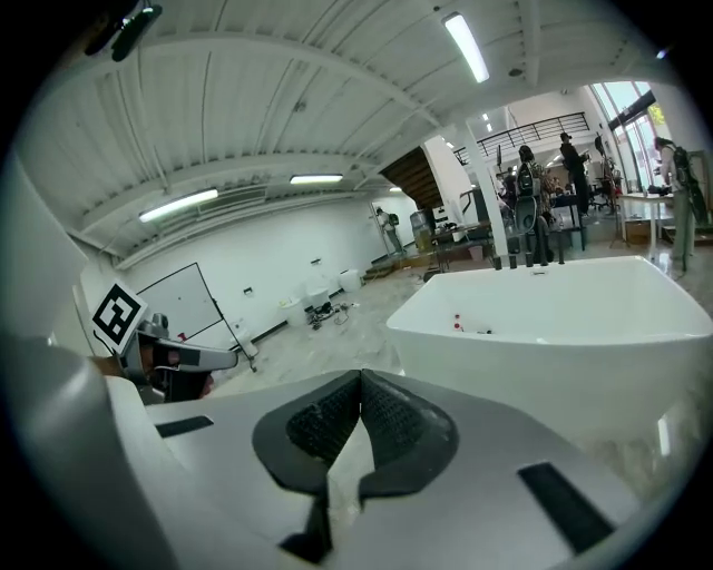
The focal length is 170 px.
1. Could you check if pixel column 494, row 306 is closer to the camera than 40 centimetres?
no
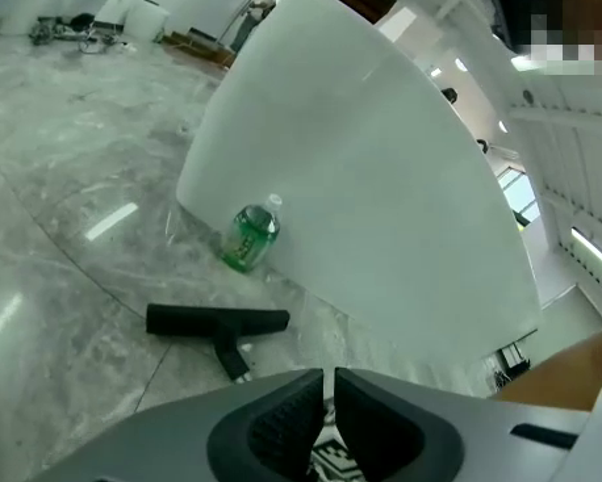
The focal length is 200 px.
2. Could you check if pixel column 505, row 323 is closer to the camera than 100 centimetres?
yes
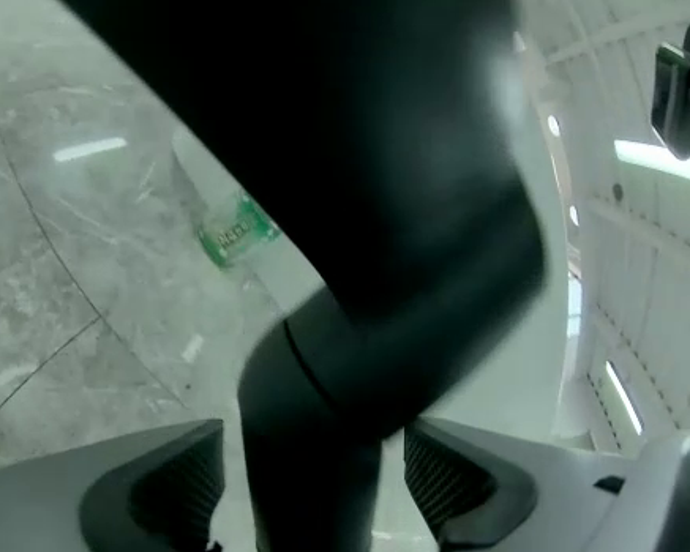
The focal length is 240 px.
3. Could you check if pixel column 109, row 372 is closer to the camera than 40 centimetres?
yes
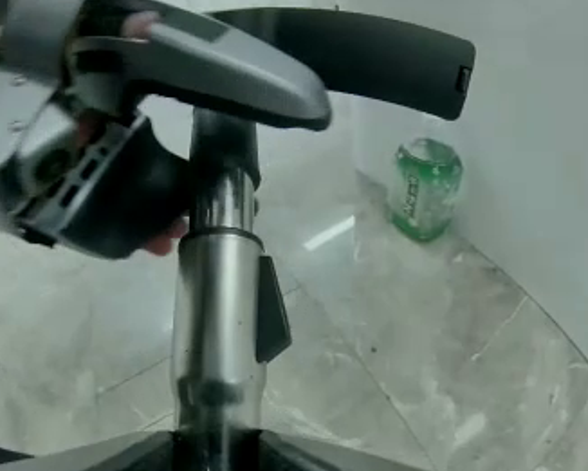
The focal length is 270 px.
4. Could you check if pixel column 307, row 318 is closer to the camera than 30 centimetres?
no
